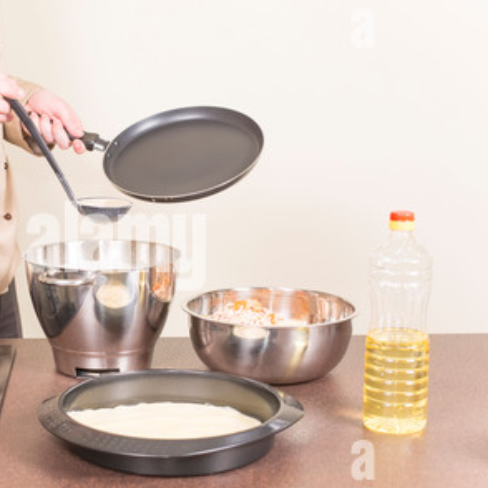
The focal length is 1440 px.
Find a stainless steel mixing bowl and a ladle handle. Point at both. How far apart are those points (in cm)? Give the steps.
Stainless steel mixing bowl: pixel (273, 341), depth ≈ 183.7 cm
Ladle handle: pixel (35, 135), depth ≈ 200.6 cm
Gap in the image plane ≈ 41.9 cm
Depth gap = 200.6 − 183.7 = 16.9 cm
Total distance = √(gap in the image plane² + depth gap²) = √(41.9² + 16.9²) = 45.2 cm
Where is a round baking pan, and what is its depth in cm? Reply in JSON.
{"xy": [171, 450], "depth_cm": 157.9}
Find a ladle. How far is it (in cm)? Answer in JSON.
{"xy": [82, 204], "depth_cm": 204.9}
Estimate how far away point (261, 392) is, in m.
1.734
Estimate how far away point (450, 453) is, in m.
1.661
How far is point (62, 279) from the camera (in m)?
1.873
